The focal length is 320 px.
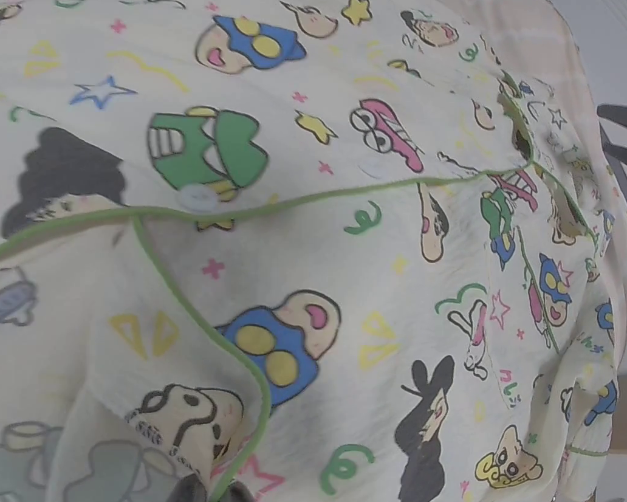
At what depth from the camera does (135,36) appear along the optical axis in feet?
0.434

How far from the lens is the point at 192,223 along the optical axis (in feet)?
0.351

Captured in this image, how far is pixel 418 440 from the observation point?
0.123 m

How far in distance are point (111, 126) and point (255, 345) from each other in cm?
10.3

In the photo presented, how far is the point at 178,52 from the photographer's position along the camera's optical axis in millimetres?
138

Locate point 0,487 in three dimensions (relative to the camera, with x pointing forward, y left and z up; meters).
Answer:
(0.045, 0.091, -0.071)

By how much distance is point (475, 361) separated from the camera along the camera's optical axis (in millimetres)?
158

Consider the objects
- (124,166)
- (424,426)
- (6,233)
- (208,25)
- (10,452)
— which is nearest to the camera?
(10,452)

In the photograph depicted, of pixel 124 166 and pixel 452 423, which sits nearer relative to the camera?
pixel 124 166

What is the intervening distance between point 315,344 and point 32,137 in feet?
0.451

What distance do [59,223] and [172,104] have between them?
70 millimetres

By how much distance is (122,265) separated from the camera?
9.1cm

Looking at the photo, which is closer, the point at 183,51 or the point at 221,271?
the point at 221,271

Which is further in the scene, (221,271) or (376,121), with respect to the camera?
(376,121)

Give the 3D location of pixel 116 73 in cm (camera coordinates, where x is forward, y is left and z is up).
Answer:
(11.8, 8.1, 8.6)

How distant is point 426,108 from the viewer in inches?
8.00

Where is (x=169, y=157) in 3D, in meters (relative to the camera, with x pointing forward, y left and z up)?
(0.112, 0.052, 0.038)

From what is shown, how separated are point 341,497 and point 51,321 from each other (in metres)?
0.122

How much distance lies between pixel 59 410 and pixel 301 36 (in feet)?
0.759

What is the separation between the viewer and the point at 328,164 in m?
0.145

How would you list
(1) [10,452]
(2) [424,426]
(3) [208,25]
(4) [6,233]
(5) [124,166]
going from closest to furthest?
(1) [10,452] < (4) [6,233] < (5) [124,166] < (2) [424,426] < (3) [208,25]

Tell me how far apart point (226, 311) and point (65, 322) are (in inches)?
2.16

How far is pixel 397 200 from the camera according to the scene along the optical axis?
161mm
